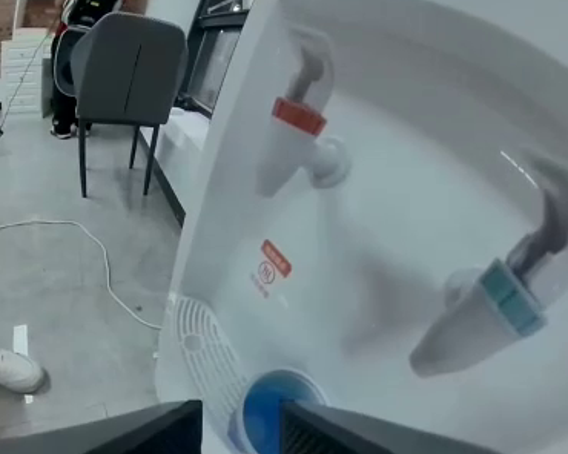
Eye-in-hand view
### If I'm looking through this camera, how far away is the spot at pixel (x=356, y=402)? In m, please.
Close to 0.126 m.

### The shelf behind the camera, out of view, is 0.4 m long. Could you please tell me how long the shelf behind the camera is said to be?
The shelf is said to be 0.4 m long.

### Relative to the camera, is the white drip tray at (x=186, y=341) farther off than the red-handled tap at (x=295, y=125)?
yep

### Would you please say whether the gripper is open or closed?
The gripper is open.

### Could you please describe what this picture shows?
A gripper is reaching towards a blue cup beside the drip tray of a white water dispenser that has a red-marked tap and a blue-green-marked tap, with a grey chair and a cable on the floor in the background.

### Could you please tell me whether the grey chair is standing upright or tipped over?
The grey chair is standing upright.

